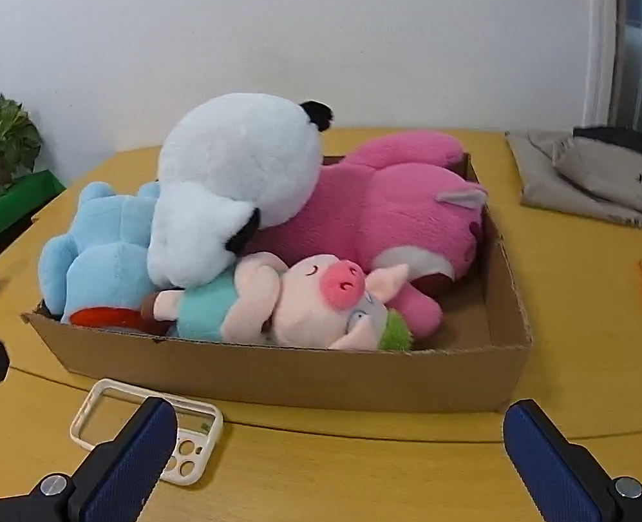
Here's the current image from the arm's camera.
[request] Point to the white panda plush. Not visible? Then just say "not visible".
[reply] (229, 189)
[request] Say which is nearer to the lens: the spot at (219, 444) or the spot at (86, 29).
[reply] Looks like the spot at (219, 444).
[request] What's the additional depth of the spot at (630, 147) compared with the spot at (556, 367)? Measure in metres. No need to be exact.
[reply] by 0.29 metres
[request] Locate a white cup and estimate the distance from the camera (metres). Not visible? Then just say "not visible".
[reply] not visible
